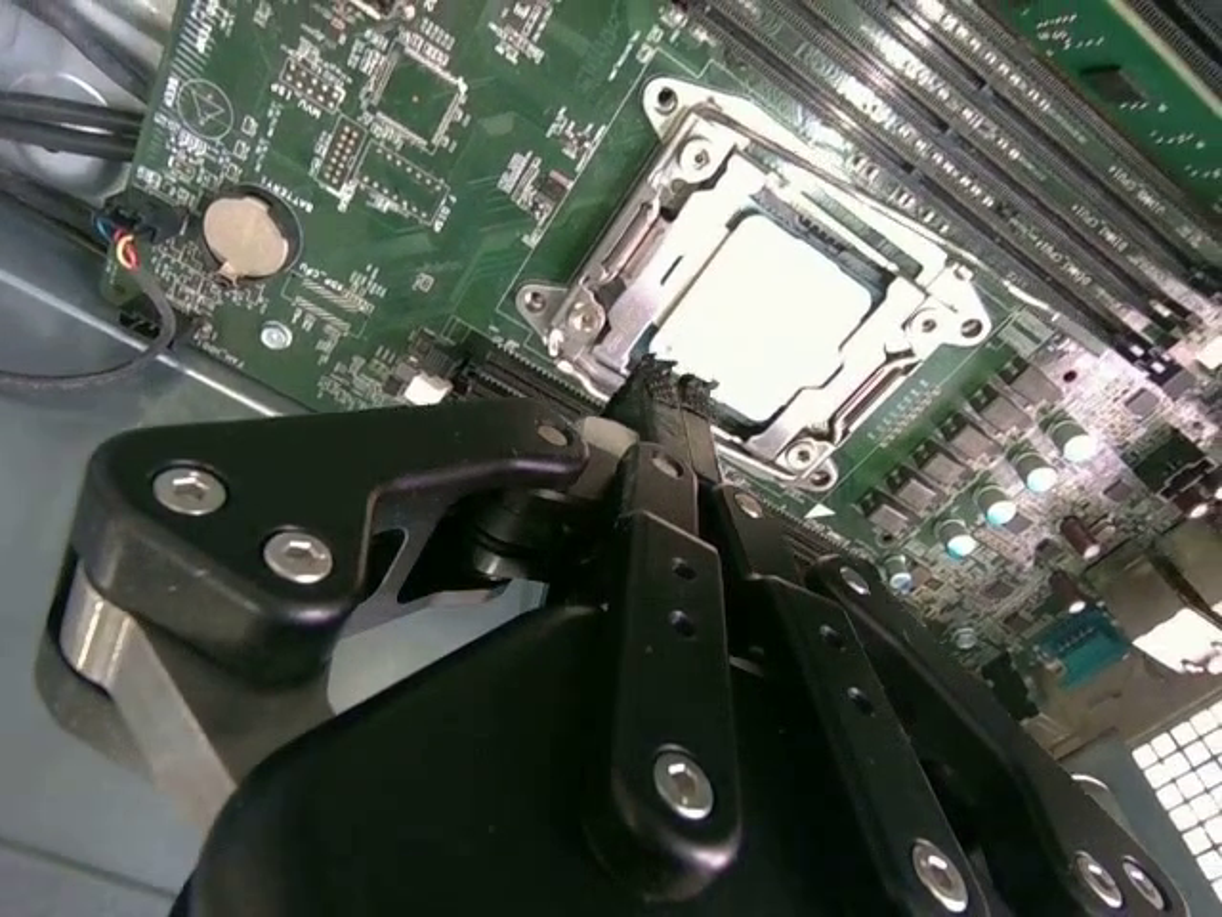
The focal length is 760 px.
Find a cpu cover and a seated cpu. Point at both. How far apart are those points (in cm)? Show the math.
Cpu cover: at (665, 270), depth ≈ 17.7 cm
Seated cpu: at (774, 316), depth ≈ 18.1 cm
Offset across the image ≈ 2.8 cm
Depth offset = 18.1 - 17.7 = 0.4 cm
Straight-line distance = √(offset across the image² + depth offset²) = √(2.8² + 0.4²) = 2.8 cm
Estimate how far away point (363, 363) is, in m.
0.202
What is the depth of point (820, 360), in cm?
18.8
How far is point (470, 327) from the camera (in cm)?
19.5
